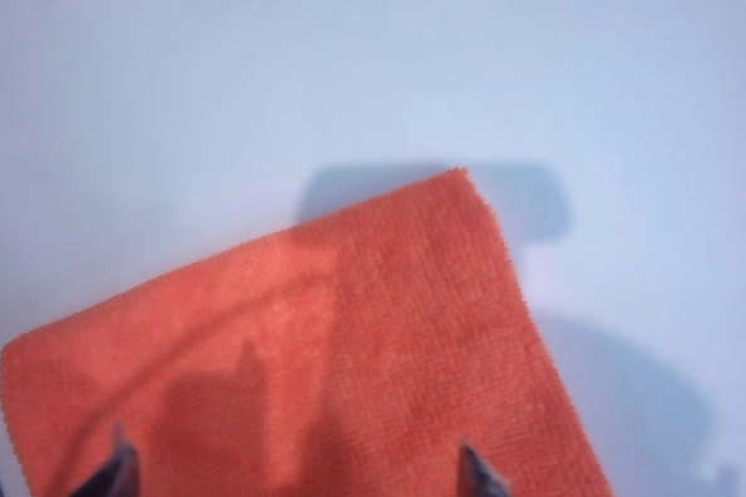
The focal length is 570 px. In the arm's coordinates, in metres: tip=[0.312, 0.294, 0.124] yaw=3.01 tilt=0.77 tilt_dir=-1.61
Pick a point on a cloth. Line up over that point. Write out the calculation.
Cloth: pixel (317, 347)
Going straight down, the gripper lands at: (342, 412)
Offset right in the image: about -0.008 m
Offset up in the image: about 0.018 m
Image right, in the arm's axes = (cos(yaw), sin(yaw)) = (cos(3.01), sin(3.01)) = (-0.991, 0.131)
Image up, in the arm's axes = (-sin(yaw), cos(yaw)) = (-0.131, -0.991)
Move = offset right * image right + offset up * image up = -0.008 * (-0.991, 0.131) + 0.018 * (-0.131, -0.991) = (0.006, -0.019) m
New position = tip + move = (0.312, 0.294) + (0.006, -0.019) = (0.318, 0.275) m
Distance to move = sqrt(0.006^2 + (-0.019)^2) = 0.01992 m
Lined up to begin with (within 0.02 m)? 0.01992 < 0.02, so yes
